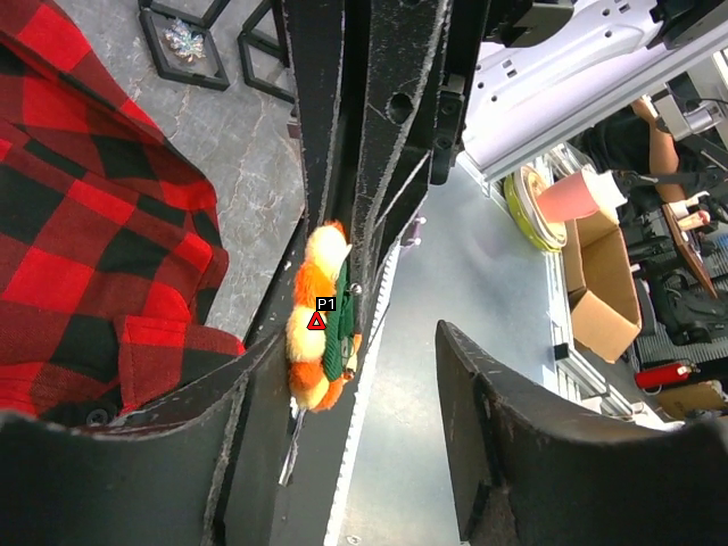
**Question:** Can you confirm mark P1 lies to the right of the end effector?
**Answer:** no

